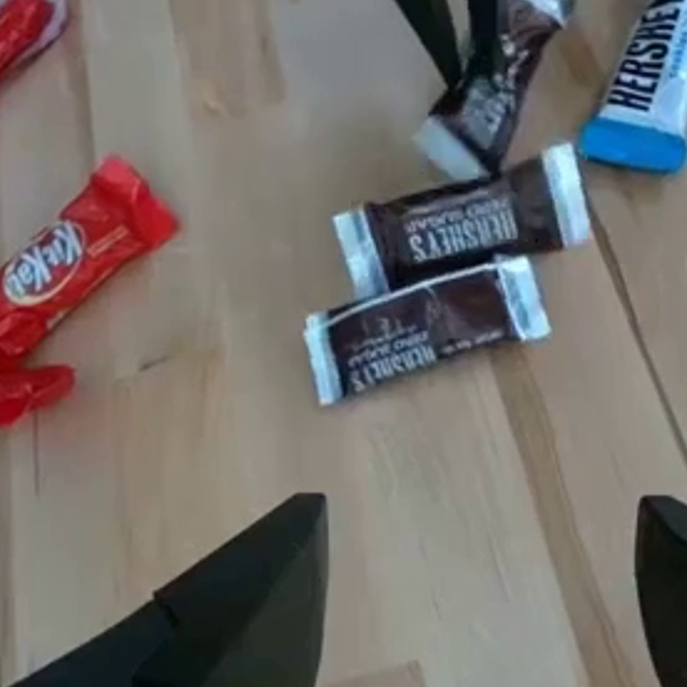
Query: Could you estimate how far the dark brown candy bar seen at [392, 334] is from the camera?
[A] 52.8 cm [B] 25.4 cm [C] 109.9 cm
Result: B
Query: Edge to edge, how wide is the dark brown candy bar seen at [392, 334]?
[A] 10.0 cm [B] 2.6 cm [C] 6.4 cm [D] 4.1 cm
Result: B
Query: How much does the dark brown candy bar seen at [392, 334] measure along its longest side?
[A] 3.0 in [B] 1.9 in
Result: A
